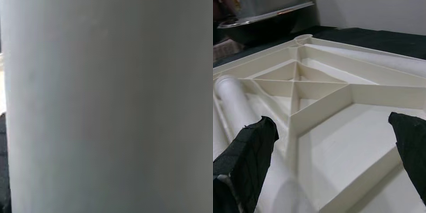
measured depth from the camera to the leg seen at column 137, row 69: 4.5 cm.
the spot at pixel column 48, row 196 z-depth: 5.6 cm.
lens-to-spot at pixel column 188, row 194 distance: 5.8 cm.
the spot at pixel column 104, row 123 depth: 4.9 cm.
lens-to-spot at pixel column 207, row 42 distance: 4.6 cm.
